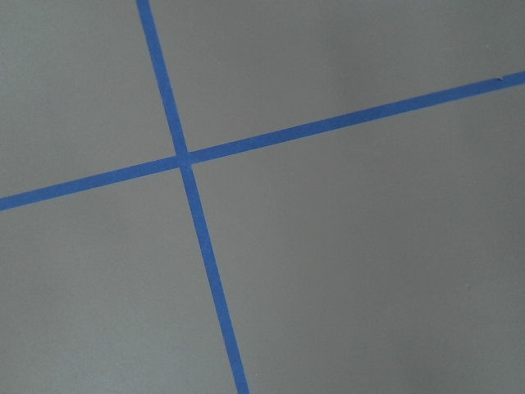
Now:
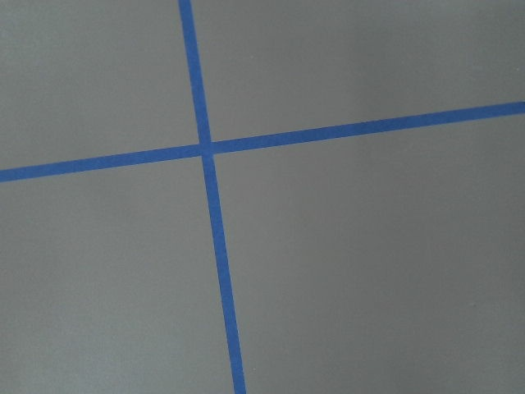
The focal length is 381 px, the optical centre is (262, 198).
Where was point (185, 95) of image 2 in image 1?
[157, 108]
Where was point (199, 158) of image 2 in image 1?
[178, 169]
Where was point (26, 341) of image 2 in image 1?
[25, 370]
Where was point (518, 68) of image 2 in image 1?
[487, 45]
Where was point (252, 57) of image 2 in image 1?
[219, 63]
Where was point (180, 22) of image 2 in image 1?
[144, 35]
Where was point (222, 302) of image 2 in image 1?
[217, 311]
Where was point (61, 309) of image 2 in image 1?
[56, 336]
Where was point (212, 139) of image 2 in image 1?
[189, 150]
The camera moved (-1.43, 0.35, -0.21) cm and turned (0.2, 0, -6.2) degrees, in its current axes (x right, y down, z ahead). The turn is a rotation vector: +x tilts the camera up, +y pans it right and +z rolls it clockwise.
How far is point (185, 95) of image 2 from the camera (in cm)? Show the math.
In image 1: (157, 108)
Lens distortion: small
With the camera's turn undone = (157, 108) rotated by (-0.2, 0, 6.2) degrees = (167, 99)
Parallax in x = 167 - 185 = -18 px
Pixels from centre = 167 - 262 = -95 px
Depth = (focal length * move right - pixels from centre * move ahead) / parallax = (381 * (-1.43) - (-95) * (-0.21)) / (-18) = (-544.83 - 19.95) / (-18) = -564.78 / (-18) = 31.4 cm
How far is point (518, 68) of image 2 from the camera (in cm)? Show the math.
In image 1: (487, 45)
Lens distortion: small
With the camera's turn undone = (487, 45) rotated by (-0.2, 0, 6.2) degrees = (502, 72)
Parallax in x = 502 - 518 = -16 px
Pixels from centre = 502 - 262 = 240 px
Depth = (focal length * move right - pixels from centre * move ahead) / parallax = (381 * (-1.43) - 240 * (-0.21)) / (-16) = (-544.83 - (-50.4)) / (-16) = -494.43 / (-16) = 30.9 cm
